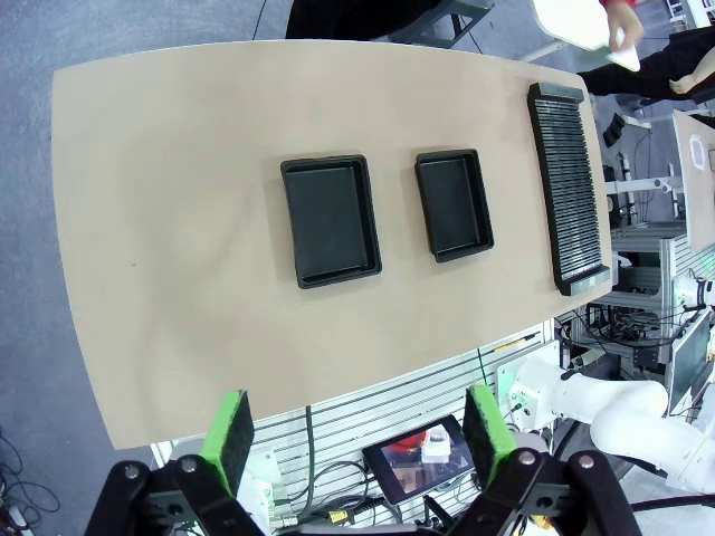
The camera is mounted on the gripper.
- I'm trying to figure out if pixel (x=264, y=58) or pixel (x=661, y=159) is closer to the camera. Which?
- pixel (x=264, y=58)
- how far apart pixel (x=264, y=58) and pixel (x=661, y=159)
Roughly is fine. Don't use digits.
- three hundred sixty-one centimetres
- How far away from the viewer does pixel (x=421, y=121) sit? Roughly is fine. Don't use digits.
- sixty-nine centimetres
- Calculate the distance from pixel (x=421, y=121) to pixel (x=352, y=292). Roughly is fine. Don't use digits.
- thirty-three centimetres
- I'm trying to tell which is farther from the camera, pixel (x=352, y=292) or pixel (x=670, y=239).
- pixel (x=670, y=239)
- Give me the range from the camera to pixel (x=664, y=306). Roughly is fine. Don't use digits.
- one hundred forty-five centimetres
- Please tell me the depth of pixel (x=304, y=436) as seen from the camera. Roughly is fine. Don't use digits.
- seventy-eight centimetres
